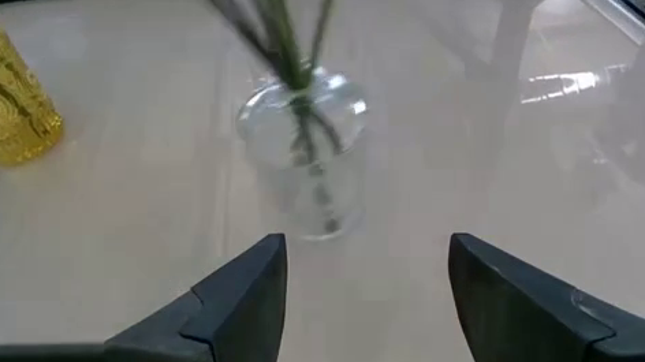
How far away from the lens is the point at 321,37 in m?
0.416

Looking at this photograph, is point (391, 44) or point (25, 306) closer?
point (25, 306)

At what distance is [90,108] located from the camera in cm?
38.9

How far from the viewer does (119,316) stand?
9.86 inches

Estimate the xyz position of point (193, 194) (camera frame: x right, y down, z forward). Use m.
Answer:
(-0.090, 0.009, 0.309)

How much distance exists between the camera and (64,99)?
0.403 metres

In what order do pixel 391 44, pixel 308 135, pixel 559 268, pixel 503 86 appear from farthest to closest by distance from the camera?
pixel 391 44 → pixel 503 86 → pixel 559 268 → pixel 308 135

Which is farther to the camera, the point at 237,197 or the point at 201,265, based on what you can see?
the point at 237,197

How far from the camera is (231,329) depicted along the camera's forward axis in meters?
0.066

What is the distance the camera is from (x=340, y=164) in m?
0.230

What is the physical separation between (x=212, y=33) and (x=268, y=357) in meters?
0.430

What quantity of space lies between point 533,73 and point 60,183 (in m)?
0.383

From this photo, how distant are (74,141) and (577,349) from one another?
0.386 meters

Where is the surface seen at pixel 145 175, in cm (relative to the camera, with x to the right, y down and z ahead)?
(-13.0, -0.4, 32.6)

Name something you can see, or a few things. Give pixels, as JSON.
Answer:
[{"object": "clear vase", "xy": [305, 155]}]

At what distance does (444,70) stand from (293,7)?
19.7 centimetres

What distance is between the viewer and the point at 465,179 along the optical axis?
0.965ft

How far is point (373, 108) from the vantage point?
0.353m
